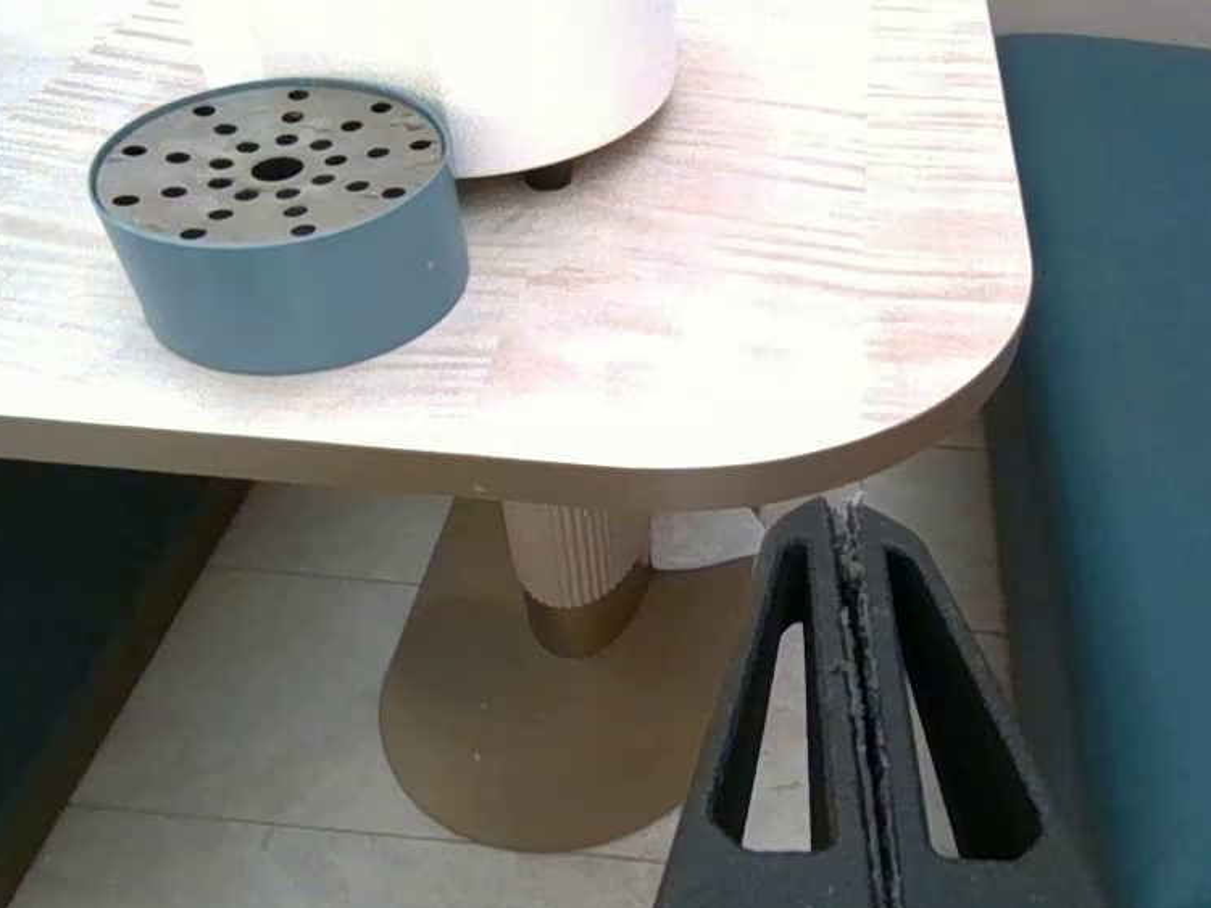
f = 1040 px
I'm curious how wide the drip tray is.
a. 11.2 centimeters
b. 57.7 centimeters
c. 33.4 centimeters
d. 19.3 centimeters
a
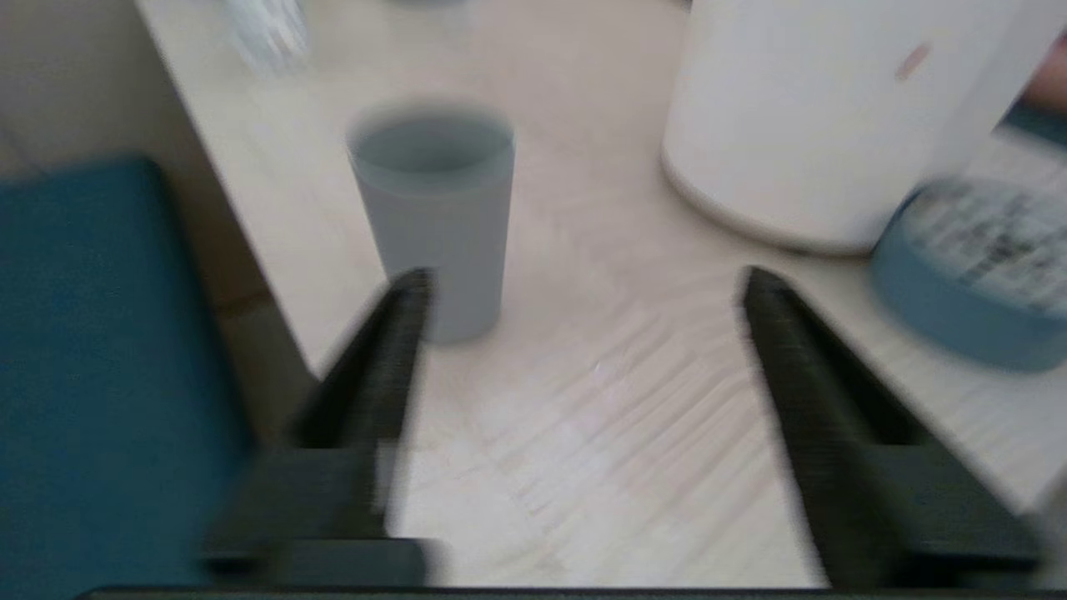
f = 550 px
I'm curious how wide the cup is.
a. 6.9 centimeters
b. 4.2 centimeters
a
